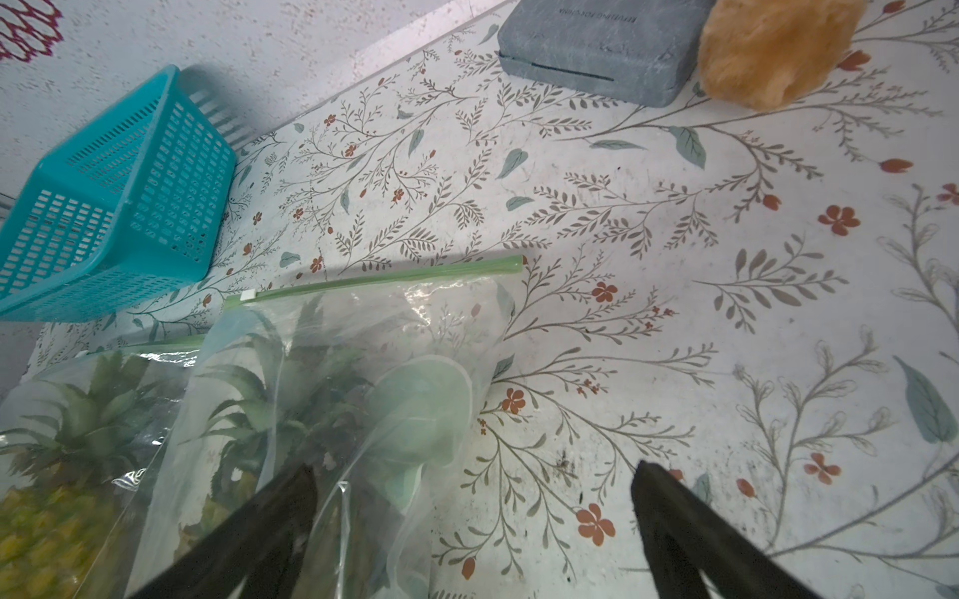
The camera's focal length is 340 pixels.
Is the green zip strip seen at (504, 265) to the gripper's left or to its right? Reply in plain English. From the hand's current position, the green zip strip seen at (504, 265) is to the right.
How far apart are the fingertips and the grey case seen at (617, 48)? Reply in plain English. Measured at the fingertips, my distance to the grey case is 28.1 centimetres.
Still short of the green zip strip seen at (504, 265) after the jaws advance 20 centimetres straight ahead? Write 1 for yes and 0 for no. 0
